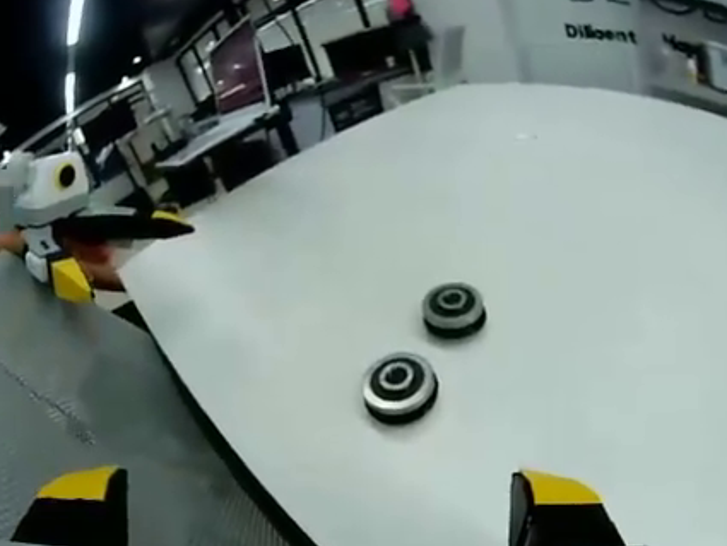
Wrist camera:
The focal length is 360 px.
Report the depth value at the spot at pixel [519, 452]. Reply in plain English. About 0.16 m from the camera.
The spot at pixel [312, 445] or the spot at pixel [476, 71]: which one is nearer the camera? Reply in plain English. The spot at pixel [312, 445] is nearer.
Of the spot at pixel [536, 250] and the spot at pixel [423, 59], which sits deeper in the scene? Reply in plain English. Looks like the spot at pixel [423, 59].
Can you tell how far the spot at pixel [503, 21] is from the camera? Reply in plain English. Approximately 1.79 m.
